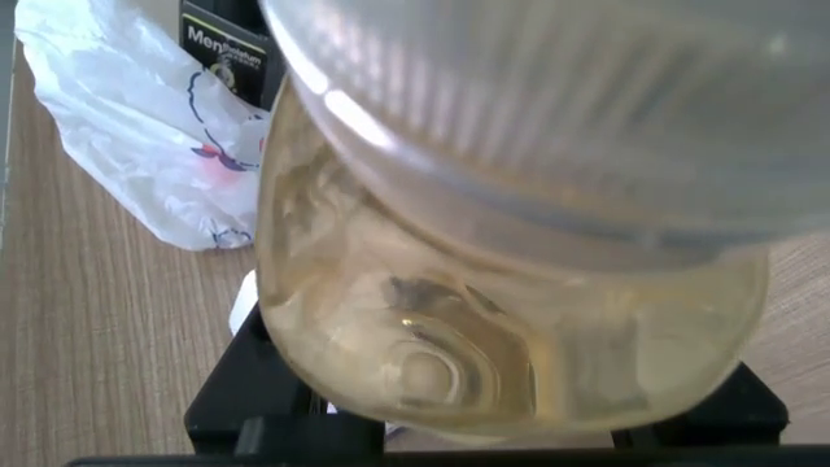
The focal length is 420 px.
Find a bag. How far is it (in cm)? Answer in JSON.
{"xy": [130, 117], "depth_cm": 22.2}
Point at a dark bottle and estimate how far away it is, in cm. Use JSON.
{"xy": [228, 52], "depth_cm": 24.3}
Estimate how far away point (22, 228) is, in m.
0.218
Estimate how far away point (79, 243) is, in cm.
22.4
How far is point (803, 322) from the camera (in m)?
0.315
